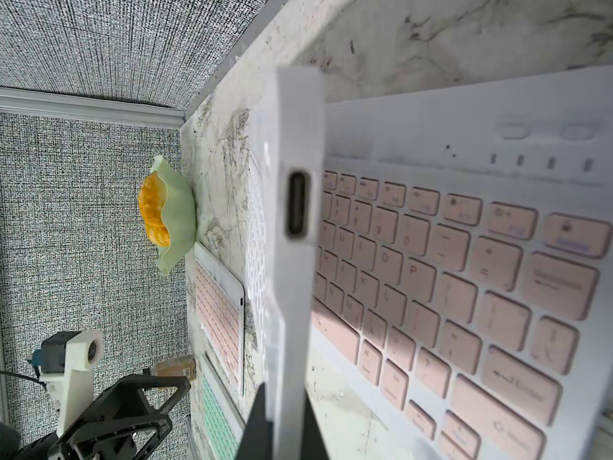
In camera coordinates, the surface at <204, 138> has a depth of 0.51 metres.
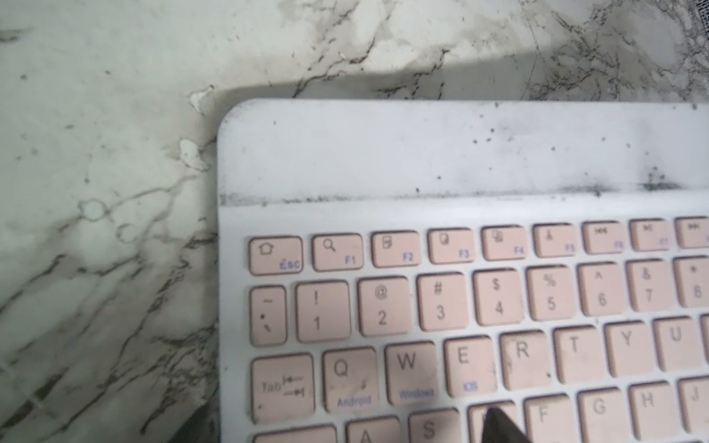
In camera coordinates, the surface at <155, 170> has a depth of 0.09 metres.
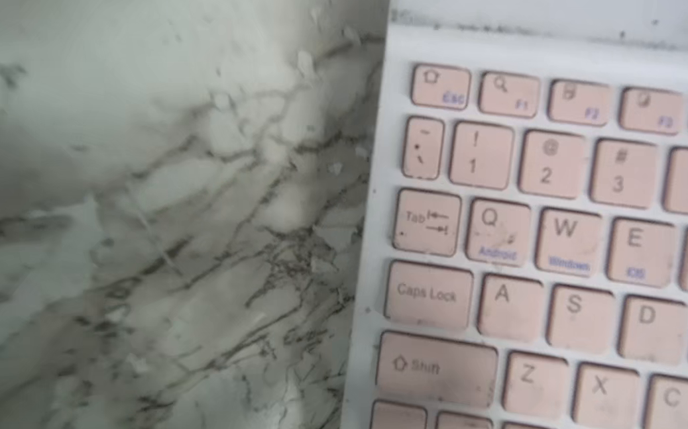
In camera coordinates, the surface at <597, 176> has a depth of 0.10 metres.
